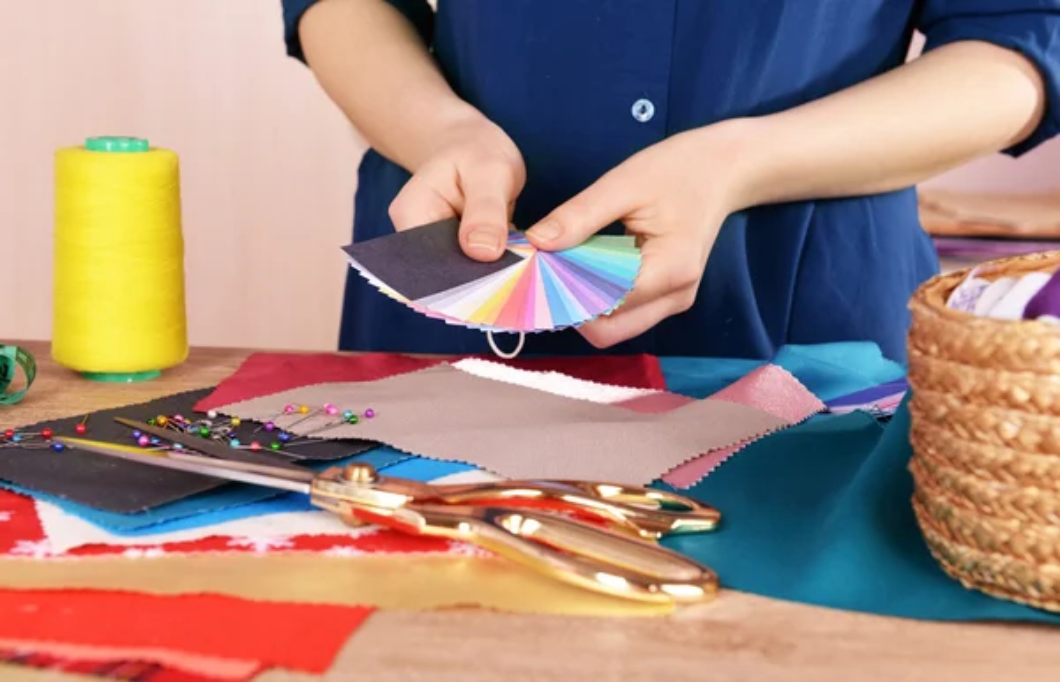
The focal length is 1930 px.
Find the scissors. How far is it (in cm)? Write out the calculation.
Location: (484, 518)
Edge pixels: (55, 439), (712, 571)
Size in pixels = sqrt((712 - 55)^2 + (571 - 439)^2) = 670 px
True size: about 23.3 cm
Depth = focal length * true size / size in pixels = 1930 * 23.3 / 670 = 67.1 cm
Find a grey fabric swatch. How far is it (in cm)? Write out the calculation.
Location: (520, 428)
Edge pixels: (223, 407), (779, 428)
Size in pixels = sqrt((779 - 223)^2 + (428 - 407)^2) = 556 px
True size: about 22.6 cm
Depth = focal length * true size / size in pixels = 1930 * 22.6 / 556 = 78.4 cm
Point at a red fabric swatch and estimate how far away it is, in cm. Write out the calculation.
Location: (393, 364)
Edge pixels: (195, 407), (661, 368)
Size in pixels = sqrt((661 - 195)^2 + (407 - 368)^2) = 468 px
True size: about 22.2 cm
Depth = focal length * true size / size in pixels = 1930 * 22.2 / 468 = 91.6 cm
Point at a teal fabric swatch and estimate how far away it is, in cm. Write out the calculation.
Location: (829, 507)
Edge pixels: (666, 363), (1059, 621)
Size in pixels = sqrt((1059 - 666)^2 + (621 - 363)^2) = 470 px
True size: about 16.8 cm
Depth = focal length * true size / size in pixels = 1930 * 16.8 / 470 = 69.0 cm
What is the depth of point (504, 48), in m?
1.067
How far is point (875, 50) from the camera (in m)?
1.062
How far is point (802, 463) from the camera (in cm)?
75.0
